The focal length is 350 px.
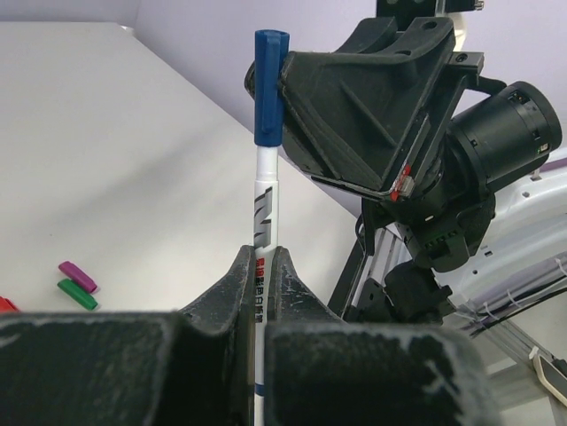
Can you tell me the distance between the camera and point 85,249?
38.8cm

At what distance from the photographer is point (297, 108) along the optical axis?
0.438ft

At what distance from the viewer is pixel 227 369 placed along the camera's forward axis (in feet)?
0.160

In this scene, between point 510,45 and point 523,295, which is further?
point 523,295

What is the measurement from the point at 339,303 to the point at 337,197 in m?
0.282

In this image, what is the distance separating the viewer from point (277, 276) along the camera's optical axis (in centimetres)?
10.8

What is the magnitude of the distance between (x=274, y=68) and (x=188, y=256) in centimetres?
36.9

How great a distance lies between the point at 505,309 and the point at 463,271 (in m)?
0.387

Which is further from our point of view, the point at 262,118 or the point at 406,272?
the point at 406,272

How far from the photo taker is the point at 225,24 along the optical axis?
704 mm

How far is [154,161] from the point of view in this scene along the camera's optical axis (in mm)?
537

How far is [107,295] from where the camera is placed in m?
0.367

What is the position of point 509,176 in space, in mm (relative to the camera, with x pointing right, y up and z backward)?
(174, 30, -262)

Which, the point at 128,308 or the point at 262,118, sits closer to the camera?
the point at 262,118

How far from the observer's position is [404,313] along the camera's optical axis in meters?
0.443

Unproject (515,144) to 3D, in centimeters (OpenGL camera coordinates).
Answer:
(16.3, 5.0, -24.1)

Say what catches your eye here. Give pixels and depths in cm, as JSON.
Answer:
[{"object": "green cap", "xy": [77, 295], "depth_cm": 34.4}, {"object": "pen", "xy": [265, 191], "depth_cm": 13.1}, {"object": "purple cap", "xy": [78, 276], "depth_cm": 35.7}, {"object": "blue cap", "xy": [269, 84], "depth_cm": 12.3}, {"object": "table", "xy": [106, 133], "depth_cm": 52.2}]

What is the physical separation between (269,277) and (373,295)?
20.14 inches
